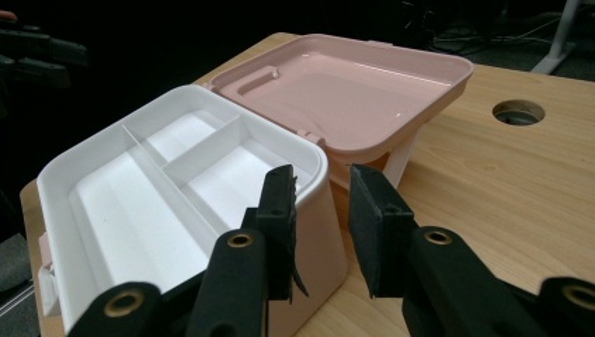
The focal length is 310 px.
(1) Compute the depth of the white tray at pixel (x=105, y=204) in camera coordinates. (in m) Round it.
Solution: 0.25 m
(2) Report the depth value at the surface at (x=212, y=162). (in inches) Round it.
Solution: 10 in
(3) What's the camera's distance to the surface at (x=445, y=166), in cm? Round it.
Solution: 32 cm
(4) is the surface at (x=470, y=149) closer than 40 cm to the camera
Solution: yes
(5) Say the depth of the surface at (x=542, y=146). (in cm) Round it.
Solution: 31 cm
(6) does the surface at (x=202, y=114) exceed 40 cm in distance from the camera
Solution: no
